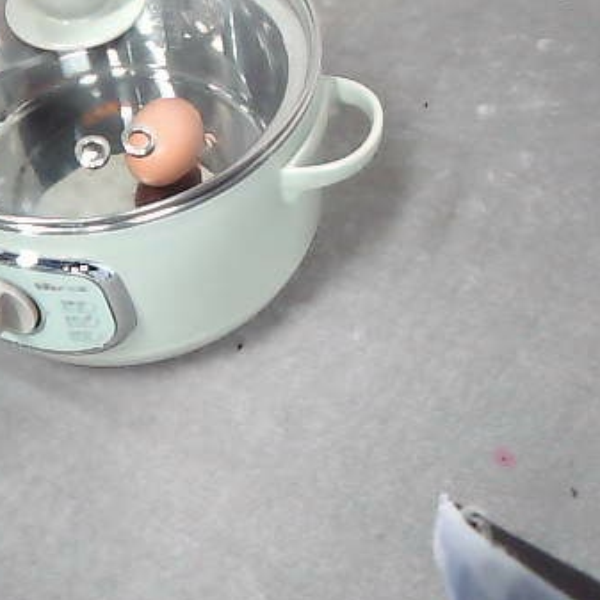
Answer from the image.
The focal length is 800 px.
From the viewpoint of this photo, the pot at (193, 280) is 40 cm away.
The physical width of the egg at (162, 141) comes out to 5 cm.
